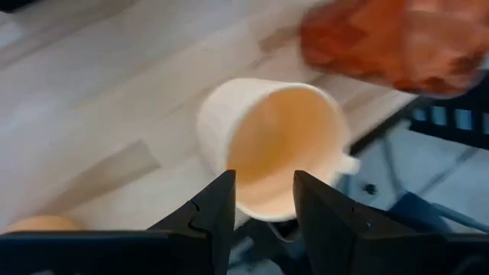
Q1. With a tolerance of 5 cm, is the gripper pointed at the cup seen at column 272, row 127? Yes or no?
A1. yes

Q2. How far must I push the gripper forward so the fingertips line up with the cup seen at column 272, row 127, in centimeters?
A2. 12.5

